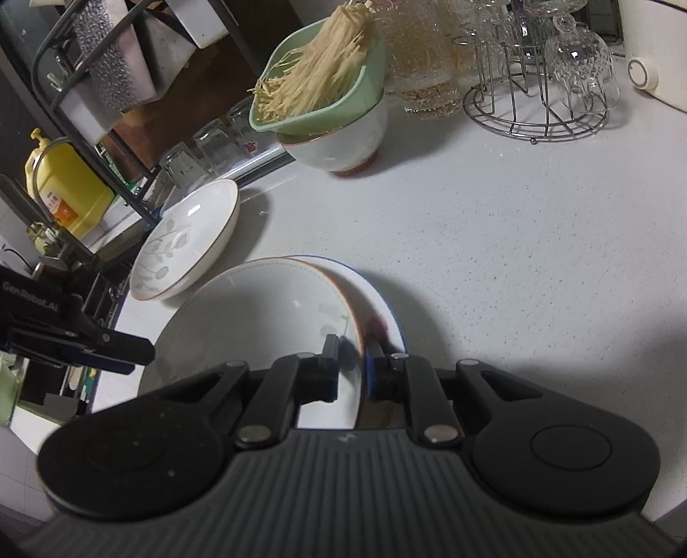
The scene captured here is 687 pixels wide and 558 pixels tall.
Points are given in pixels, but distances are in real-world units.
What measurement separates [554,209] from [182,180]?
0.507m

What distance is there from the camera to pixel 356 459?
4.9 centimetres

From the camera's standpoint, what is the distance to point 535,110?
10.30 inches

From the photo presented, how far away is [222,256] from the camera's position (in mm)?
328

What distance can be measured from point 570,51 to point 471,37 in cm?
11.9

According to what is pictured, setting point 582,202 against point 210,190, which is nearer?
point 582,202

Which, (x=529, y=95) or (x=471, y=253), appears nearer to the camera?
(x=471, y=253)

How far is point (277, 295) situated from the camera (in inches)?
7.69

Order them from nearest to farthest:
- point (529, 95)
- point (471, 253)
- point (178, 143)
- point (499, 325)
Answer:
point (499, 325), point (471, 253), point (529, 95), point (178, 143)

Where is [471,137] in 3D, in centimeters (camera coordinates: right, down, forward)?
(12.0, -12.5, 27.8)

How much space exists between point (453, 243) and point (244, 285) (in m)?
0.145

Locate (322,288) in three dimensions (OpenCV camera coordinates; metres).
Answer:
(-0.014, 0.012, 0.171)

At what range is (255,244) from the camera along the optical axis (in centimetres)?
31.3

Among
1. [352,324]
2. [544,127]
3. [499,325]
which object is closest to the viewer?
[352,324]

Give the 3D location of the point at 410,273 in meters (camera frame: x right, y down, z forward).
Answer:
(0.042, 0.006, 0.213)

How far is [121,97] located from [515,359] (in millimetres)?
492

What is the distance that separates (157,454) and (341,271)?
0.139 m

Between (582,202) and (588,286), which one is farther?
(582,202)

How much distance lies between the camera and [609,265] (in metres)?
0.149

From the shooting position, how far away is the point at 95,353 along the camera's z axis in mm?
130

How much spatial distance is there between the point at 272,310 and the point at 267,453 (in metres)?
0.153

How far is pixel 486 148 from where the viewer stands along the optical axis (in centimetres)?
25.9

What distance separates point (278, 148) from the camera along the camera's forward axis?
383 mm
